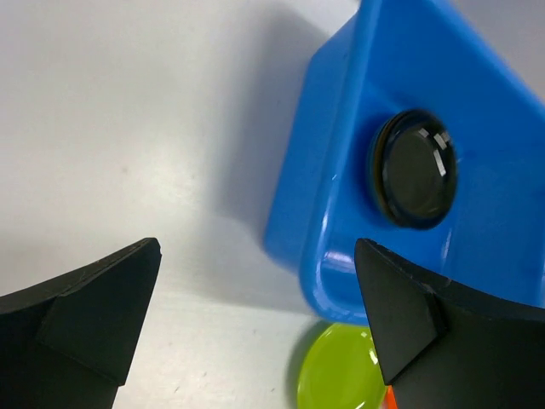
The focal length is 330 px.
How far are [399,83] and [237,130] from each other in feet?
0.741

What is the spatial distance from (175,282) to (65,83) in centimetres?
19.0

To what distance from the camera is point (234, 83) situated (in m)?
0.339

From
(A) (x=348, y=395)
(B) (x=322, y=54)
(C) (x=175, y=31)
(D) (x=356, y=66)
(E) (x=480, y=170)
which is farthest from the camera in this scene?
(E) (x=480, y=170)

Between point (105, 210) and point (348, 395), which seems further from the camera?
point (348, 395)

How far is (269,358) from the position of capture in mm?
362

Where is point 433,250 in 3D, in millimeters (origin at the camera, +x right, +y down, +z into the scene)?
(242, 63, 504)

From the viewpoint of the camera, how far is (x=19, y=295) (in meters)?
0.083

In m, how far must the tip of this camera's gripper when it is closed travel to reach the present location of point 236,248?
0.196

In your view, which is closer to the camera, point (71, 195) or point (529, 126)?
point (71, 195)

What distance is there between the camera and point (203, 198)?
322 millimetres

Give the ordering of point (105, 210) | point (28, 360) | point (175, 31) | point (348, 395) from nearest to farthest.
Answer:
point (28, 360) → point (105, 210) → point (175, 31) → point (348, 395)

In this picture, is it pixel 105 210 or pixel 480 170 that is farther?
pixel 480 170

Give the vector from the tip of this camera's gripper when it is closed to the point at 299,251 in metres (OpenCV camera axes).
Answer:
(0.026, 0.018, 0.122)

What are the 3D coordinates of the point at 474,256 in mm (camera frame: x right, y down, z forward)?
(297, 69, 489)

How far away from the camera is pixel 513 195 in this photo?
0.472 meters

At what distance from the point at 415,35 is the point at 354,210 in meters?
0.203

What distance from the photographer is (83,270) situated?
101 millimetres

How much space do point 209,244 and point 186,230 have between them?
0.088 ft

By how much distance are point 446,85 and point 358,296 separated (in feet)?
0.968

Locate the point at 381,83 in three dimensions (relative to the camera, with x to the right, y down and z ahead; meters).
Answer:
(0.136, -0.162, 0.425)

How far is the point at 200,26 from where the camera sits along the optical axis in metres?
0.320

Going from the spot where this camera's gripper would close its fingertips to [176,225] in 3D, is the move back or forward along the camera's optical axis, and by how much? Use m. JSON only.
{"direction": "forward", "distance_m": 0.161}

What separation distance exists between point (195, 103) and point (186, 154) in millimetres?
50

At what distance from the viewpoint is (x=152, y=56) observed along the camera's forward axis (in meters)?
0.298

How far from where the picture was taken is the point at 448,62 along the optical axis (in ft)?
1.212

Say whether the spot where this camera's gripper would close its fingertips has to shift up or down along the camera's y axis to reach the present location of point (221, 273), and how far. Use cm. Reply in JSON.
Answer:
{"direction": "down", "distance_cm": 4.7}
